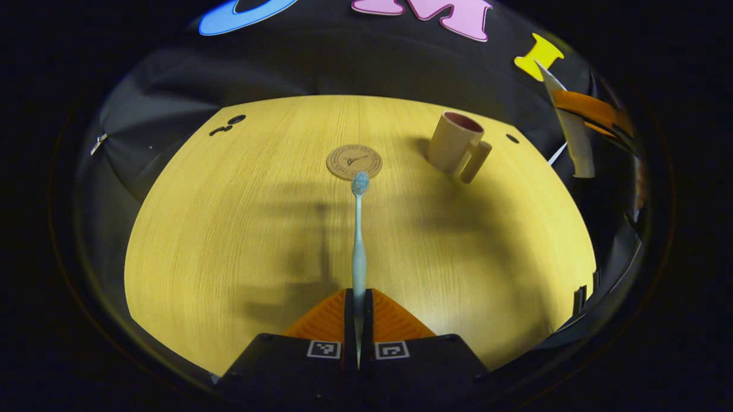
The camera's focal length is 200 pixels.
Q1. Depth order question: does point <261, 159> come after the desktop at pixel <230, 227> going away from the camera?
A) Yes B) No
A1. A

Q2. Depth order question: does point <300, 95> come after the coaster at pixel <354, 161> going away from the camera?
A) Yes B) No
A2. A

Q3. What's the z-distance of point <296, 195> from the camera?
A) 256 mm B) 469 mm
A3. A

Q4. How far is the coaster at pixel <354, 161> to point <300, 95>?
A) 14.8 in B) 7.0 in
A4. A

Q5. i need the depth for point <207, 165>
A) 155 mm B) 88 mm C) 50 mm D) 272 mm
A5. D

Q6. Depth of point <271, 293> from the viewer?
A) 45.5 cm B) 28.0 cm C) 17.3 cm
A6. C

